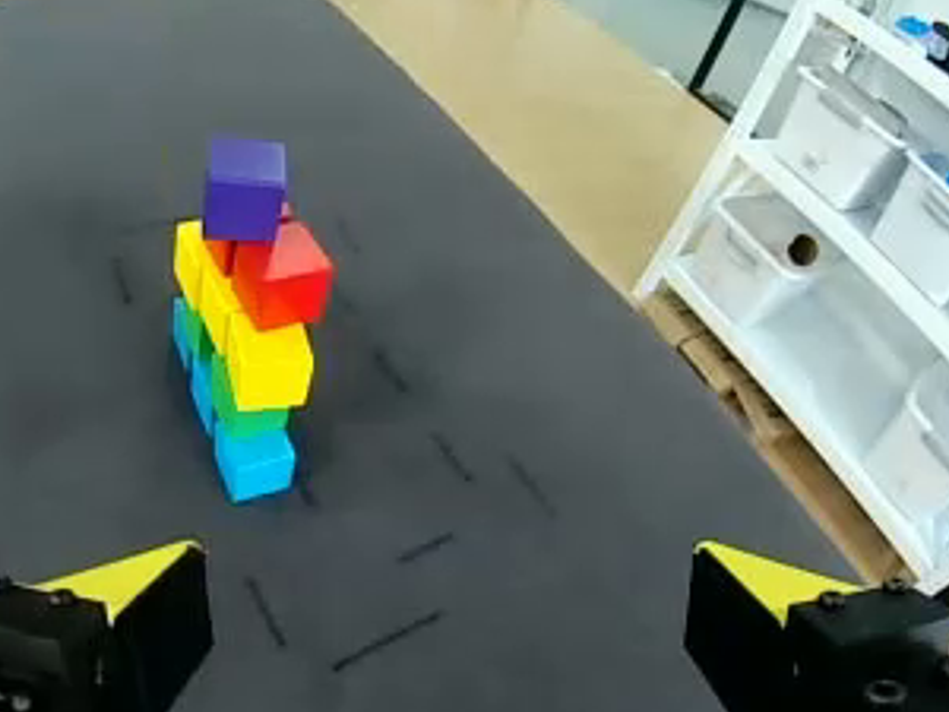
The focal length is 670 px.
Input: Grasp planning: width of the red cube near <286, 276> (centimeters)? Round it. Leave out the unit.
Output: 4
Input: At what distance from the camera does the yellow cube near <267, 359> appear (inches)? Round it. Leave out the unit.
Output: 10
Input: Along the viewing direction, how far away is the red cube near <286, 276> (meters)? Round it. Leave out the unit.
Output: 0.25
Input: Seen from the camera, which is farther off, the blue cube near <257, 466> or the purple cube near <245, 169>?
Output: blue cube
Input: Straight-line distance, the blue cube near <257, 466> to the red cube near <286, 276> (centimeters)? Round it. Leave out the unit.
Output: 10
